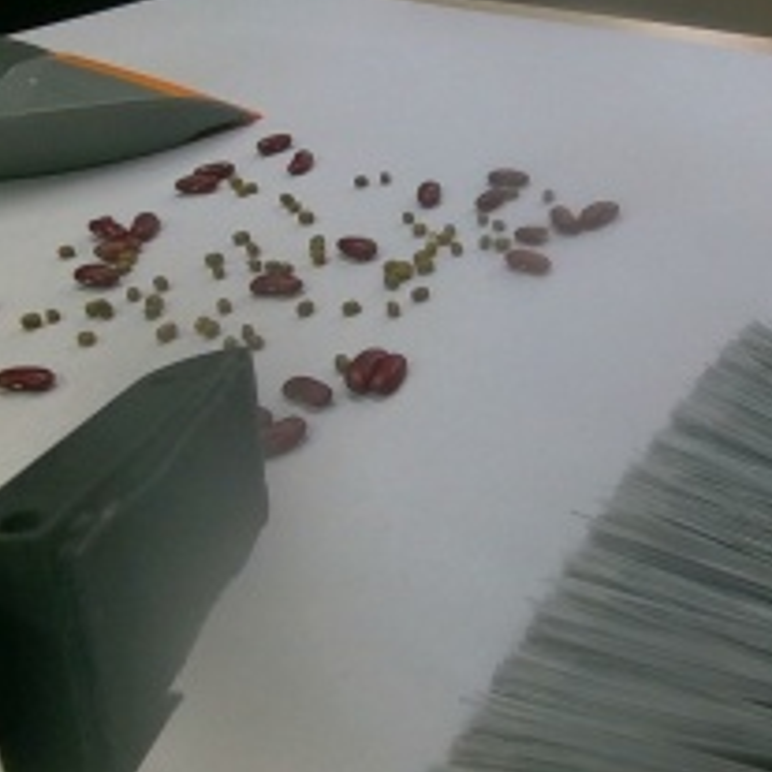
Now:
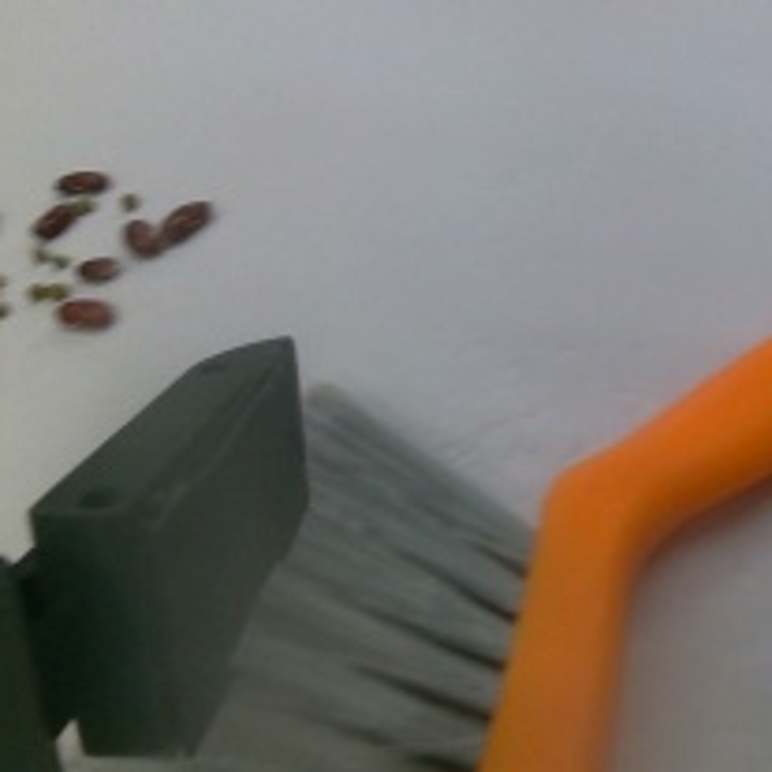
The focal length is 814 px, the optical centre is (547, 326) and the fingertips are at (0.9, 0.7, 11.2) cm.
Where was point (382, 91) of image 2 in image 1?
[745, 150]
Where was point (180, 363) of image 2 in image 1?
[613, 305]
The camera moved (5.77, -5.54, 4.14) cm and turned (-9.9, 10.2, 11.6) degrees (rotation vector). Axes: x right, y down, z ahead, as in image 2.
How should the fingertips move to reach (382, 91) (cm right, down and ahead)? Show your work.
Same point in image 1: (745, 150)
Lens distortion: small
With the camera's turn undone = (745, 150) rotated by (9.9, -10.2, -11.6) degrees = (549, -21)
Parallax in x = 549 - 382 = 167 px
Pixels from centre = 549 - 547 = 2 px
Depth = (focal length * move right - pixels from centre * move ahead) / parallax = (814 * 5.77 - 2 * 4.14) / 167 = (4696.78 - 8.28) / 167 = 4688.5 / 167 = 28.1 cm
Right of the camera = (x - centre x) * depth / focal length = (382 - 547) * 28.1 / 814 = -5.7 cm
Down from the camera = (y - centre y) * depth / focal length = (91 - 326) * 28.1 / 814 = -8.1 cm
From the fingertips = (right, down, depth) - fingertips = (-5.7, -8.1, 28.1) - (0.9, 0.7, 11.2) = (-6.6, -8.8, 16.9) cm
Between the fingers? no
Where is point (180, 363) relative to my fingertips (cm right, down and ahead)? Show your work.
Same point in image 1: (613, 305)
Lens distortion: small
With the camera's turn undone = (613, 305) rotated by (9.9, -10.2, -11.6) degrees = (448, 164)
Parallax in x = 448 - 180 = 268 px
Pixels from centre = 448 - 547 = -99 px
Depth = (focal length * move right - pixels from centre * move ahead) / parallax = (814 * 5.77 - (-99) * 4.14) / 268 = (4696.78 - (-409.86)) / 268 = 5106.64 / 268 = 19.1 cm
Right of the camera = (x - centre x) * depth / focal length = (180 - 547) * 19.1 / 814 = -8.6 cm
Down from the camera = (y - centre y) * depth / focal length = (363 - 326) * 19.1 / 814 = 0.9 cm
From the fingertips = (right, down, depth) - fingertips = (-8.6, 0.9, 19.1) - (0.9, 0.7, 11.2) = (-9.5, 0.2, 7.9) cm
Between the fingers? no
